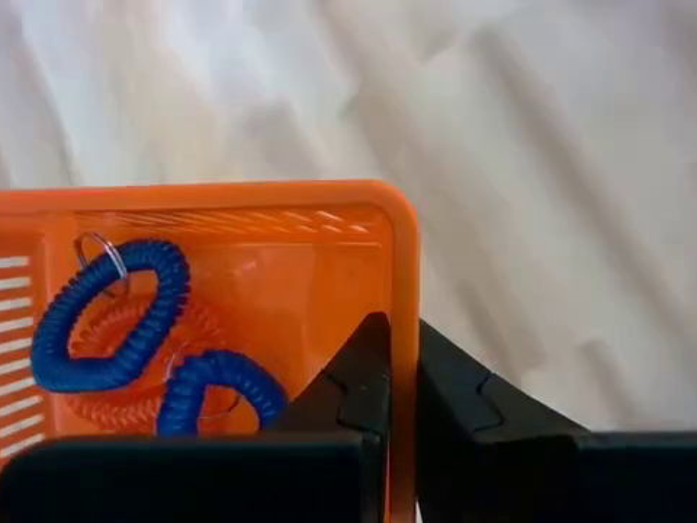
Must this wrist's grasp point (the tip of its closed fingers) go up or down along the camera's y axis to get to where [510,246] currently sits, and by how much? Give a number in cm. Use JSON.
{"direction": "up", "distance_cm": 2.7}

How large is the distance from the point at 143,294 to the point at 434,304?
155 mm

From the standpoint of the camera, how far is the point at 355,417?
0.205 feet

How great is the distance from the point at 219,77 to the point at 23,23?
152 mm

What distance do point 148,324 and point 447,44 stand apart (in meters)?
0.231

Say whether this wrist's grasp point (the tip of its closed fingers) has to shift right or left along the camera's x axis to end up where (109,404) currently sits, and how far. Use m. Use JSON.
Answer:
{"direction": "left", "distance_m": 0.100}

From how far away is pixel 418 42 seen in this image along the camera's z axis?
285 mm

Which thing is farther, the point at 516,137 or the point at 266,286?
the point at 516,137

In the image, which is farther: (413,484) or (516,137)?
(516,137)

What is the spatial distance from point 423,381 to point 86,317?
0.466ft

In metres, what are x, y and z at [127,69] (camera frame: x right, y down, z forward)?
(-0.145, -0.126, 0.311)

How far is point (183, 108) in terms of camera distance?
0.992ft

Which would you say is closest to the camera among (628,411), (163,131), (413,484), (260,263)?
(413,484)

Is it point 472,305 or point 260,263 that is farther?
point 472,305

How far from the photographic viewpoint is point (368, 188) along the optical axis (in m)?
0.080

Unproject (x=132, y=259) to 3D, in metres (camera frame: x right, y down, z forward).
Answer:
(-0.074, -0.001, 0.164)

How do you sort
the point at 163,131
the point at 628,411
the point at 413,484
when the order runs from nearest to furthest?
the point at 413,484
the point at 628,411
the point at 163,131

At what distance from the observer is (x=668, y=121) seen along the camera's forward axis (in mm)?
260

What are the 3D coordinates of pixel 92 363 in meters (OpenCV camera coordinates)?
(-0.086, 0.034, 0.160)

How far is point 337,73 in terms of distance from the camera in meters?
0.290

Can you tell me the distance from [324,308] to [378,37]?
0.652ft

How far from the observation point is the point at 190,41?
1.006 feet

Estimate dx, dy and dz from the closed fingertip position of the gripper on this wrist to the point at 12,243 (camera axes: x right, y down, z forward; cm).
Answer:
(-13.1, -2.5, 5.9)

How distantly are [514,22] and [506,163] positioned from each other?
86 mm

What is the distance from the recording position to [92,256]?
174mm

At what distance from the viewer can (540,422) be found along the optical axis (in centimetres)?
6.1

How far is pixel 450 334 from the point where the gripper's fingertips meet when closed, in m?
0.163
